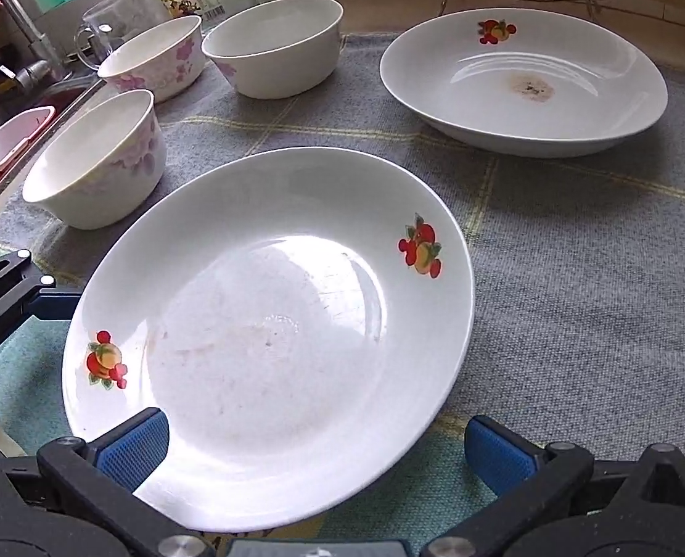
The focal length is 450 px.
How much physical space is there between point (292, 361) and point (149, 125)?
0.587ft

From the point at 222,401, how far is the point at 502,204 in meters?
0.162

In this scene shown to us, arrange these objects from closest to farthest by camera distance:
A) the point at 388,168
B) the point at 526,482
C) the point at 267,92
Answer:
1. the point at 526,482
2. the point at 388,168
3. the point at 267,92

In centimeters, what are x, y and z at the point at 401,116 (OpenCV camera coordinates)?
(3.8, -10.4, 28.1)

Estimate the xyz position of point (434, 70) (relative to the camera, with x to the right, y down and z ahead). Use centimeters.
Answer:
(6.4, -14.4, 29.1)

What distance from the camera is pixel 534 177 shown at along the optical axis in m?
0.227

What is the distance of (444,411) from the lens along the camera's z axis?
6.48 inches

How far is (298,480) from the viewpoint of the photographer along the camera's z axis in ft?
0.472

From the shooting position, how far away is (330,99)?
316 mm

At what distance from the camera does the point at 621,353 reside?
0.524 ft

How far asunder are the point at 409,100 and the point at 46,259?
0.264m

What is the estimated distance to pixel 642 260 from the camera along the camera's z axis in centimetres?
18.1

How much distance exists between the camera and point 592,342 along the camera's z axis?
166 mm

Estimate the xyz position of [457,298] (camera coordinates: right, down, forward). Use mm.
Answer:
(41, 7, 159)

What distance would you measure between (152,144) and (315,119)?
110mm

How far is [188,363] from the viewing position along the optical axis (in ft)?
0.643

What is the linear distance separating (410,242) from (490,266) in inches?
1.53

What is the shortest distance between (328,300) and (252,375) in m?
0.046

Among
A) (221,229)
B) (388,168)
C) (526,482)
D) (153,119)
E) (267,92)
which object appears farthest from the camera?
(267,92)

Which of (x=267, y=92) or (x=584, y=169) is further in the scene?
(x=267, y=92)

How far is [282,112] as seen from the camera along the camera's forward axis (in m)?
0.320

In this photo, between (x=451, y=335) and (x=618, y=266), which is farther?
(x=618, y=266)

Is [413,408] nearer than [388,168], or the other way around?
[413,408]
